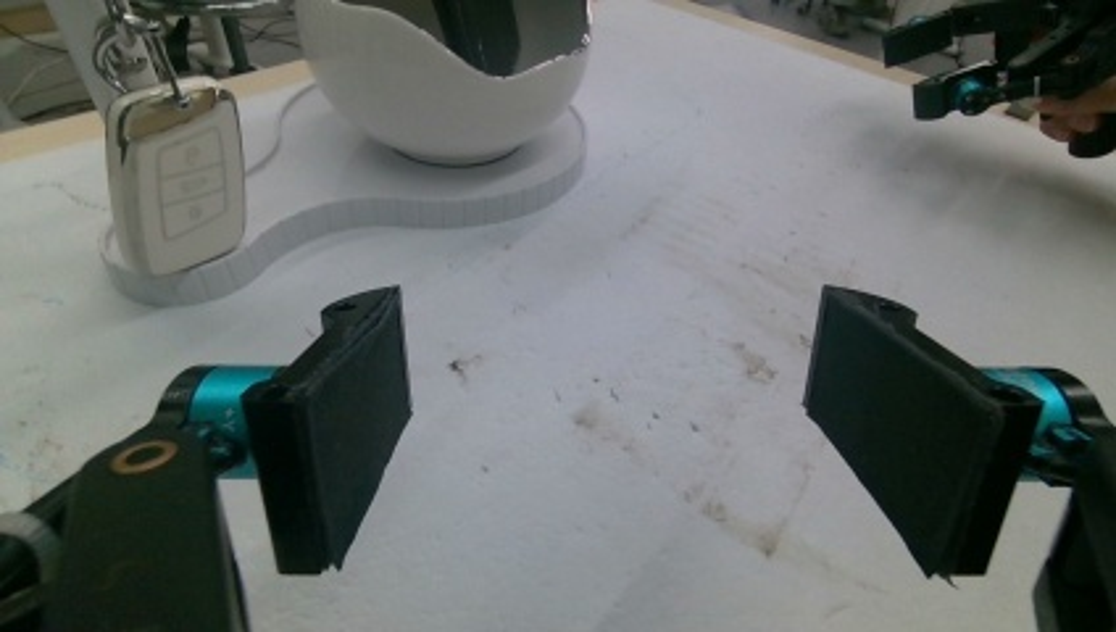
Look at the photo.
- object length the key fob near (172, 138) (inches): 2.4
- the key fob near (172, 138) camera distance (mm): 187
